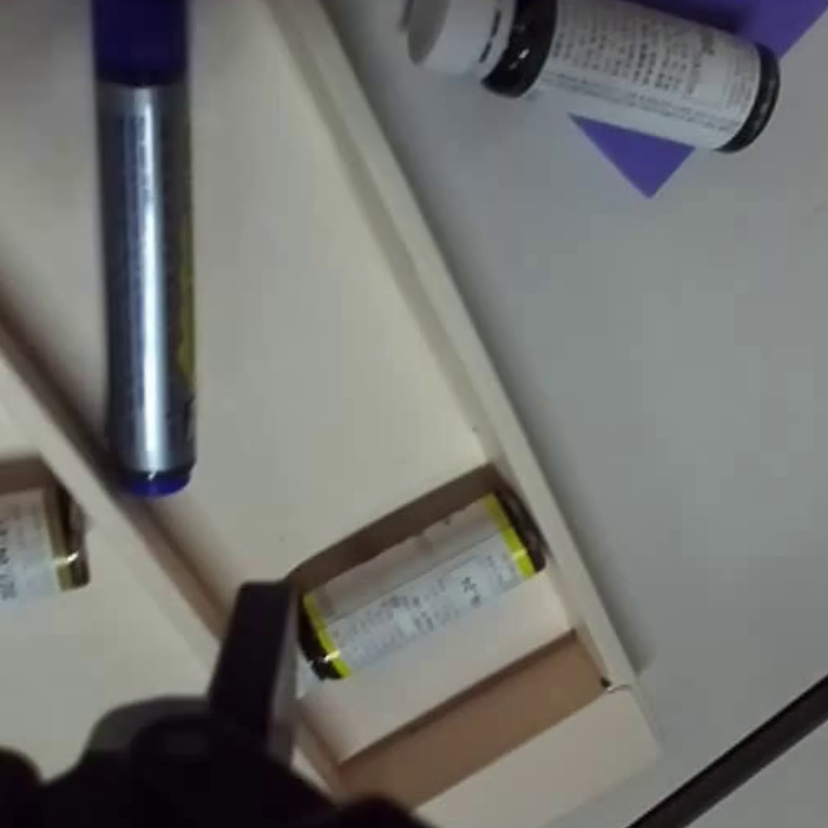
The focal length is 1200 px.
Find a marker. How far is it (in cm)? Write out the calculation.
Pixel: (143, 263)
Edges: (99, 199), (191, 198)
Span in the image = √((191 - 99)² + (199 - 198)²) = 92 px
Actual span ≈ 1.8 cm
Depth = focal length × actual span / span in the image = 1200 × 1.8 / 92 = 23.5 cm
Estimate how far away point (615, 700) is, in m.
0.339
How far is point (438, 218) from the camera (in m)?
0.275
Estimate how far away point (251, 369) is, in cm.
27.8
